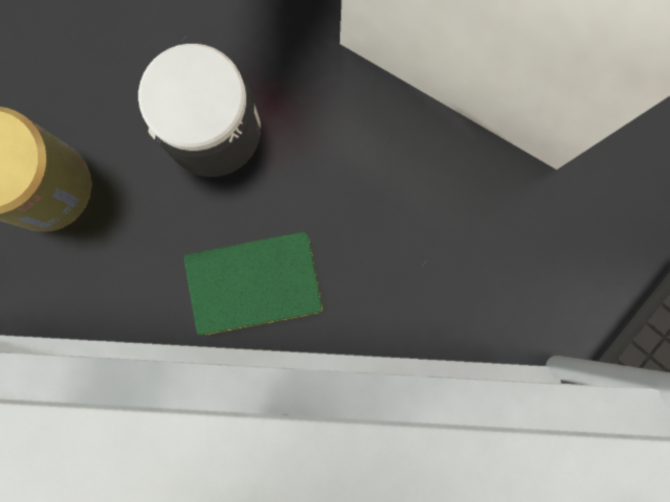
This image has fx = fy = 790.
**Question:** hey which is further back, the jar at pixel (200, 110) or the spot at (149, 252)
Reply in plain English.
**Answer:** Comparing the jar at pixel (200, 110) with the spot at (149, 252), the object at greater depth is the spot at (149, 252).

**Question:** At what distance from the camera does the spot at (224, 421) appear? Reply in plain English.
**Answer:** The spot at (224, 421) lies at roughly 20.6 centimeters from the camera.

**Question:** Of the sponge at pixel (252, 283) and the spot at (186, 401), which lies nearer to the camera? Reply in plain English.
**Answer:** Looking at the sponge at pixel (252, 283) and the spot at (186, 401), what sits nearer the lens is the spot at (186, 401).

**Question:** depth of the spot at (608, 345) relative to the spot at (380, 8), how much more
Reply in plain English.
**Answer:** The front-to-back separation from the spot at (380, 8) back to the spot at (608, 345) is 8.3 centimeters.

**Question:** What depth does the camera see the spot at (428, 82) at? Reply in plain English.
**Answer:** The spot at (428, 82) has a depth from the camera of 61.4 centimeters.

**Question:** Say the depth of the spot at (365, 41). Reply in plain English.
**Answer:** The camera sees the spot at (365, 41) at a depth of 60.7 centimeters.

